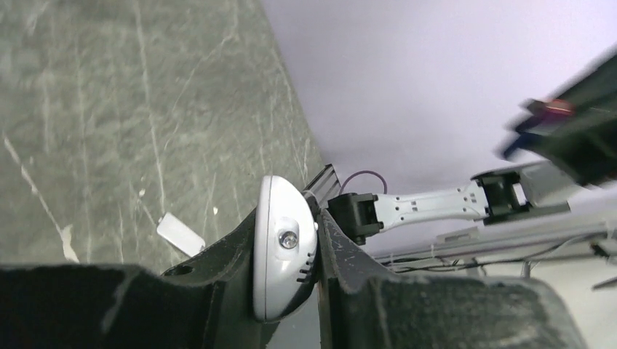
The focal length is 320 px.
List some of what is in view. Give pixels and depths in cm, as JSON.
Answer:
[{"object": "remote", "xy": [285, 247], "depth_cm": 9.3}]

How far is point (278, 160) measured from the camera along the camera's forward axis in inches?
23.65

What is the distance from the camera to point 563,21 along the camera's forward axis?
59.0 cm

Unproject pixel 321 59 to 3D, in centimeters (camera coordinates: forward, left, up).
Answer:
(75.6, -3.4, 28.3)

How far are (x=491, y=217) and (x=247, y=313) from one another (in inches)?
21.39

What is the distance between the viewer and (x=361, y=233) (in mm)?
498

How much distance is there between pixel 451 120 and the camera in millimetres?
706

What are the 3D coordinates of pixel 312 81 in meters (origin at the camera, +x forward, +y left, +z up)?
(0.780, -0.012, 0.237)

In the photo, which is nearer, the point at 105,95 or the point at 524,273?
the point at 105,95

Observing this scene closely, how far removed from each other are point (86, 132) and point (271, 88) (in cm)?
41.4

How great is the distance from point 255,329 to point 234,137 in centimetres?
42.3

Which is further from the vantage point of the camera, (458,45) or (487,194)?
(458,45)

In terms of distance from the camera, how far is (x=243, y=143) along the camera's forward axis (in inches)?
20.22

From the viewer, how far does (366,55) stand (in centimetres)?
72.2

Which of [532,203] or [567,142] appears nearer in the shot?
[567,142]

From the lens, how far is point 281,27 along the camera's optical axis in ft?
2.505

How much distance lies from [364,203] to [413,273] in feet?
1.390

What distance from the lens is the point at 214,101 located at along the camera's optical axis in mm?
476
